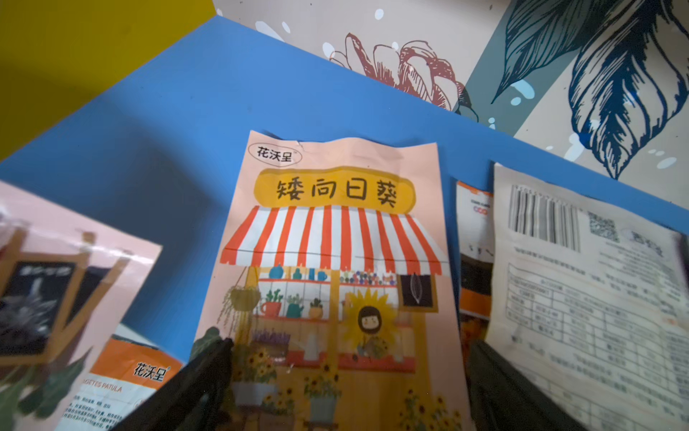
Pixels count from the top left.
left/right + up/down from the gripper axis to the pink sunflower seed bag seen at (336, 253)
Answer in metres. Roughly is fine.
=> 0.01m to the left and 0.02m up
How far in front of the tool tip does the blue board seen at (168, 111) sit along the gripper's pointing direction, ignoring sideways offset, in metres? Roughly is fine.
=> 0.10m
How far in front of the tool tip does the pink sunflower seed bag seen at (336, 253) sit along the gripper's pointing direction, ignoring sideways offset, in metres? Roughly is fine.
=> 0.03m
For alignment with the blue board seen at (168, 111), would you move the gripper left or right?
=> left
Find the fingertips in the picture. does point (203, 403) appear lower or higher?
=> lower
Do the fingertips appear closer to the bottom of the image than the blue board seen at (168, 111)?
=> yes
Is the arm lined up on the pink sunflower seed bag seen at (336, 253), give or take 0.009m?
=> no
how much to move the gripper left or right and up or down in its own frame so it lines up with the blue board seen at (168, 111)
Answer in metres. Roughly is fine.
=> 0.11m to the left and 0.07m up
